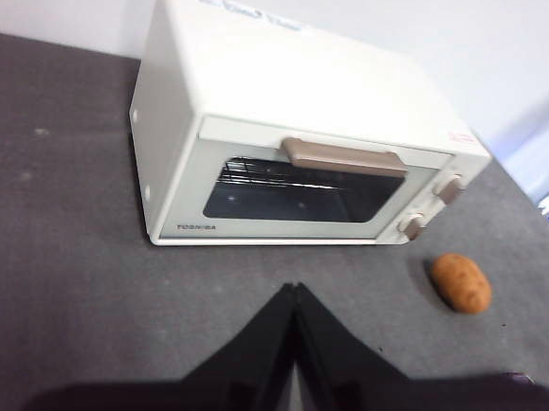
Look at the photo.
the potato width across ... 0.067 m
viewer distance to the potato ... 0.585 m
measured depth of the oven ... 0.368 m
